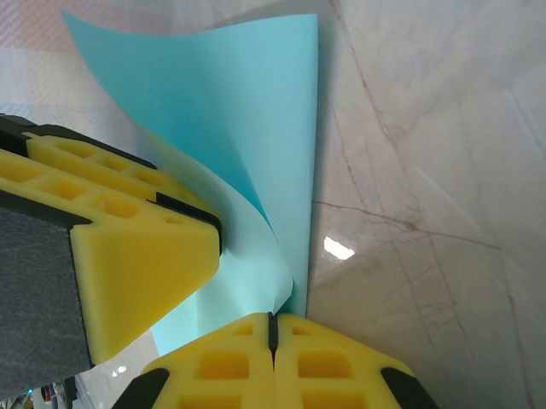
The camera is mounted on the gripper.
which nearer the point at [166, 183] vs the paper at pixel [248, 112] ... the paper at pixel [248, 112]
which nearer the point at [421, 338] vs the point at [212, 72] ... the point at [421, 338]
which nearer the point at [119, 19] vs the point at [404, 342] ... the point at [404, 342]
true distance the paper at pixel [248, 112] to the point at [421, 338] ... 62 millimeters
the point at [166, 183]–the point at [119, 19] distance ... 73 millimeters
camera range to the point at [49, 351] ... 74 millimeters
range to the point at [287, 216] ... 81 millimeters
